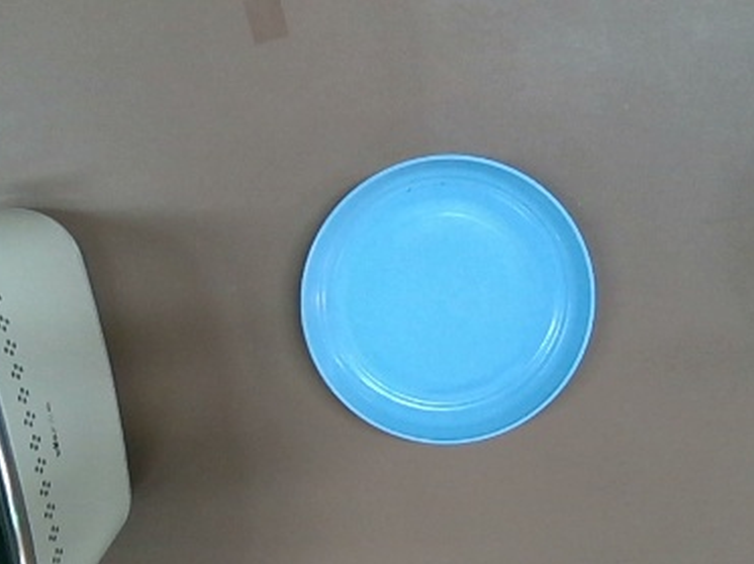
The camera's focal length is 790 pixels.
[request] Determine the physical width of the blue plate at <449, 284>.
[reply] Approx. 19.8 cm.
